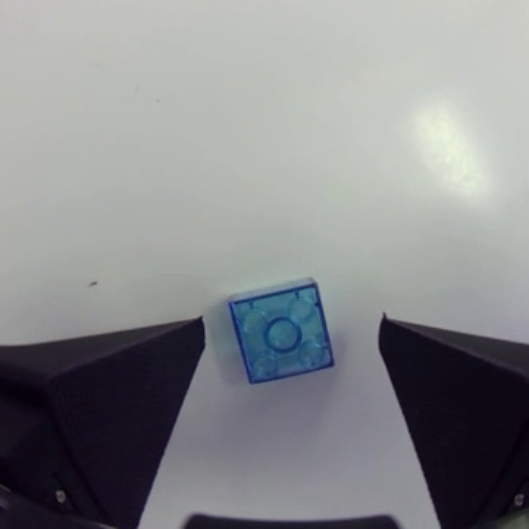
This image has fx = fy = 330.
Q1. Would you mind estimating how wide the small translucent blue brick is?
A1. 3.1 cm

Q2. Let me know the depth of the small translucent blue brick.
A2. 11.1 cm

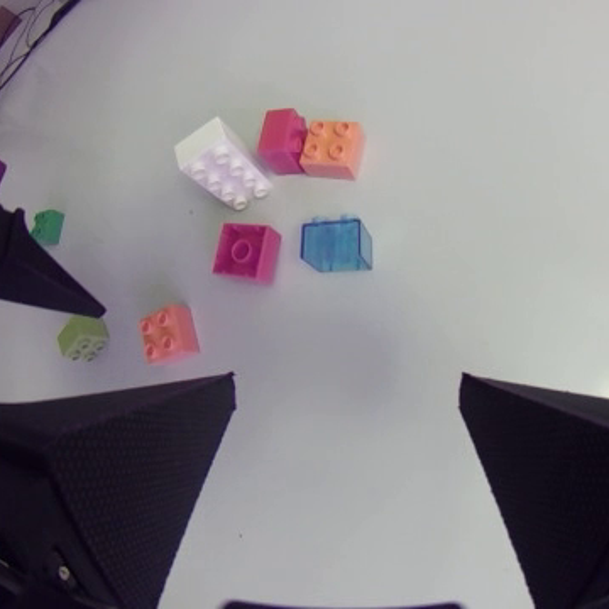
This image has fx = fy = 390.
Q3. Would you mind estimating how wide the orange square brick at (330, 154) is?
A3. 3.4 cm

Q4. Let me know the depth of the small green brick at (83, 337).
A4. 23.0 cm

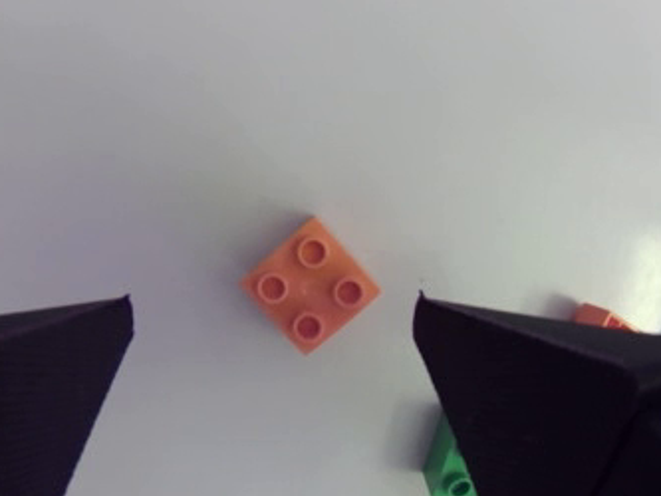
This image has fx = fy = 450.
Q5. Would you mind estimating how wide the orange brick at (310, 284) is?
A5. 3.1 cm

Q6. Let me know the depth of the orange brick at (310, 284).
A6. 13.3 cm

